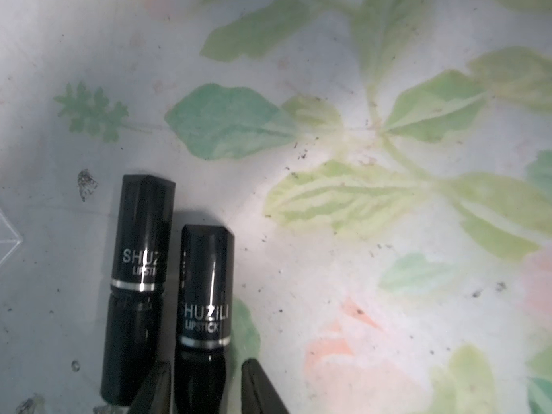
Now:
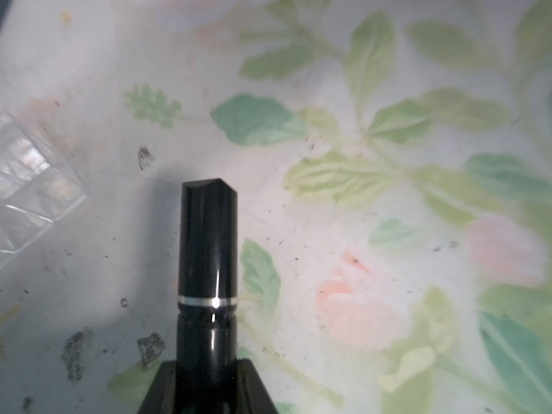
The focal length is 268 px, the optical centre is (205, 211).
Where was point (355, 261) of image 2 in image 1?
[359, 313]
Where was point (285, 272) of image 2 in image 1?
[266, 328]
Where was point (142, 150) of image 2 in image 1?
[82, 174]
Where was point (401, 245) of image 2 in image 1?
[425, 289]
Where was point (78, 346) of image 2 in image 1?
out of view
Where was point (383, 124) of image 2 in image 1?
[408, 113]
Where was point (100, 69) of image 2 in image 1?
[22, 66]
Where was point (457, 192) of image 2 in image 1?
[513, 210]
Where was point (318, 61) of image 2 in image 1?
[314, 24]
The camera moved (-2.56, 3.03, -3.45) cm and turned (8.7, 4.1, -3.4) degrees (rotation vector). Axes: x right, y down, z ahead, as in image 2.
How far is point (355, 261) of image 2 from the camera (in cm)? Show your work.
Same point in image 1: (359, 313)
Lens distortion: small, but non-square pixels can throw off triangulation
Depth ≈ 13.1 cm
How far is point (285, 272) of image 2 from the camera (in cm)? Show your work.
Same point in image 1: (266, 328)
Lens distortion: small, but non-square pixels can throw off triangulation
Depth ≈ 13.2 cm
